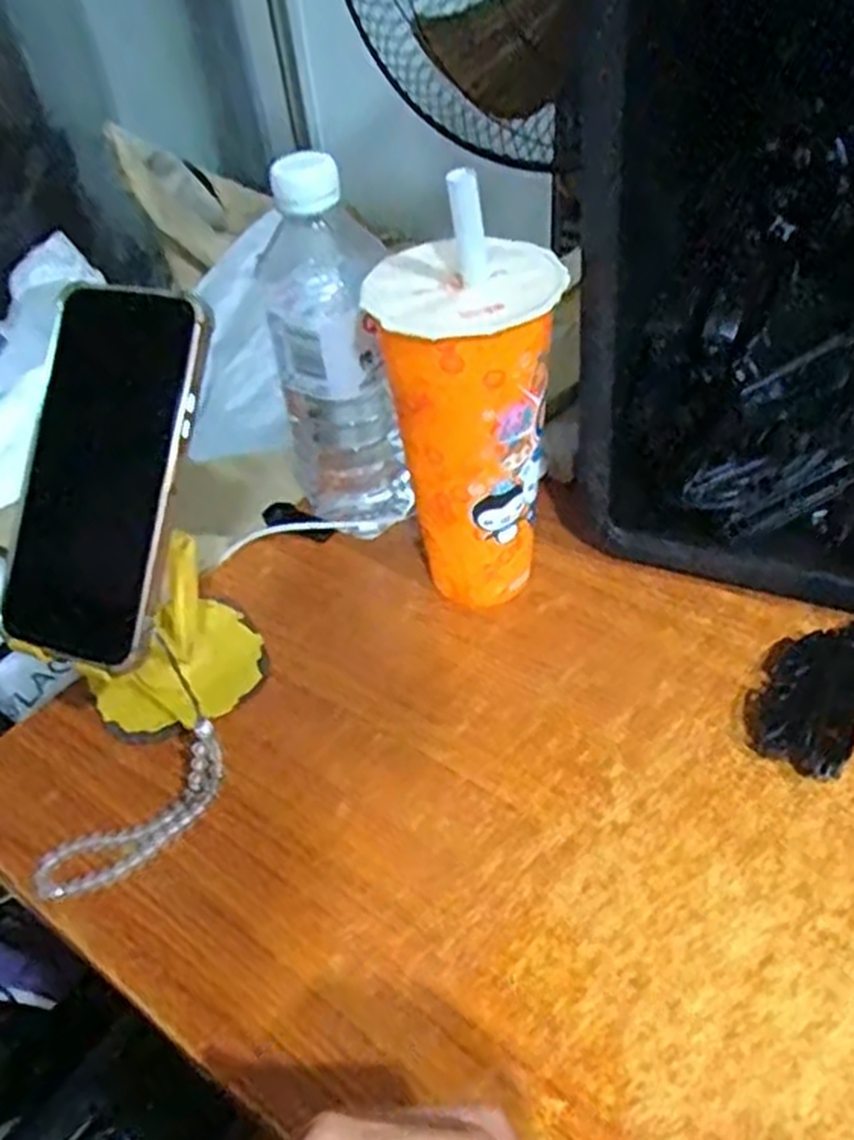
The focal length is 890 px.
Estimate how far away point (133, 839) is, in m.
0.388
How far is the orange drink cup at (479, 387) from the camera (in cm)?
44.4
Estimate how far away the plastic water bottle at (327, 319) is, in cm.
48.9
